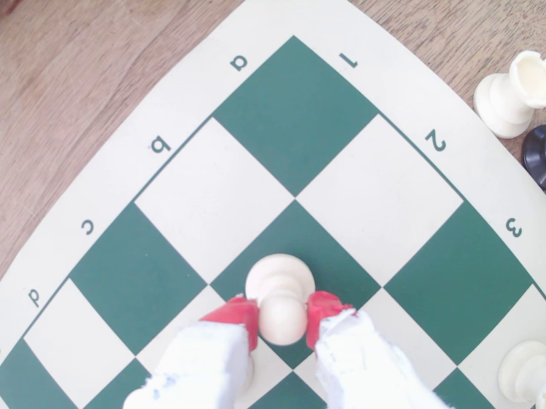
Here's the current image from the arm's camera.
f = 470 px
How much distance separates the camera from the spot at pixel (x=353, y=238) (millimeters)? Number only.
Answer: 137
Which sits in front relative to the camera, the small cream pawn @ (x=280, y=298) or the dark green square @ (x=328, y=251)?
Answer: small cream pawn
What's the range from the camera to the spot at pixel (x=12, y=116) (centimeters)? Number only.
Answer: 16.0
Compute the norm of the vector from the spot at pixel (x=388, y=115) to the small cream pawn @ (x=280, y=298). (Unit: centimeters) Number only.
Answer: 6.5
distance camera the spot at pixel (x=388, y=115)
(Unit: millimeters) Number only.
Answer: 138
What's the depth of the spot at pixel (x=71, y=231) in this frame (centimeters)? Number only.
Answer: 15.1
